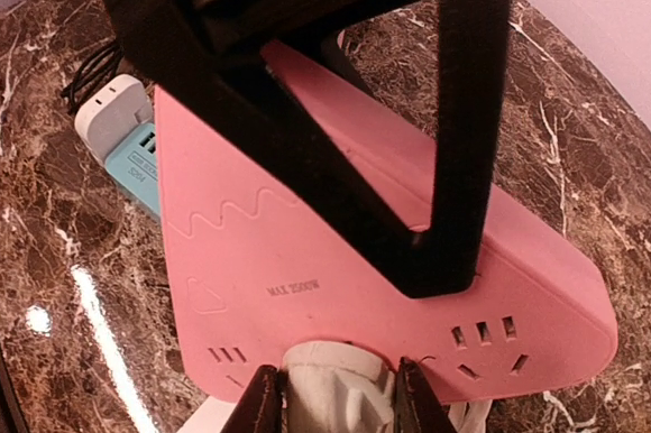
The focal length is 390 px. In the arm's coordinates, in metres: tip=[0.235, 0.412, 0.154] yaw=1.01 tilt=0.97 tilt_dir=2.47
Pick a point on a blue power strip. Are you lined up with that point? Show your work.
Blue power strip: pixel (130, 164)
Spot straight below the gripper: (340, 382)
Gap right in the picture ≈ -0.125 m
Gap up in the picture ≈ 0.127 m
Picture right, in the arm's axes = (cos(yaw), sin(yaw)) = (cos(1.01), sin(1.01)) = (0.532, 0.847)
Picture up, in the arm's axes = (-sin(yaw), cos(yaw)) = (-0.847, 0.532)
Move = gap right × picture right + gap up × picture up = -0.125 × (0.532, 0.847) + 0.127 × (-0.847, 0.532) = (-0.174, -0.038) m
Target = tip + move = (0.235, 0.412) + (-0.174, -0.038) = (0.061, 0.374) m
Distance to move = √((-0.174)² + (-0.038)²) = 0.178 m
Lined up (within 0.02 m)? 0.178 ≥ 0.02, so no
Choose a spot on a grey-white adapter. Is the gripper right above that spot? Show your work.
Grey-white adapter: pixel (120, 107)
Spot straight below the gripper: (340, 382)
Gap right in the picture ≈ -0.135 m
Gap up in the picture ≈ 0.157 m
Picture right, in the arm's axes = (cos(yaw), sin(yaw)) = (cos(1.01), sin(1.01)) = (0.532, 0.847)
Picture up, in the arm's axes = (-sin(yaw), cos(yaw)) = (-0.847, 0.532)
Move = gap right × picture right + gap up × picture up = -0.135 × (0.532, 0.847) + 0.157 × (-0.847, 0.532) = (-0.205, -0.031) m
Target = tip + move = (0.235, 0.412) + (-0.205, -0.031) = (0.030, 0.381) m
Distance to move = √((-0.205)² + (-0.031)²) = 0.207 m
Lined up (within 0.02 m)? 0.207 ≥ 0.02, so no
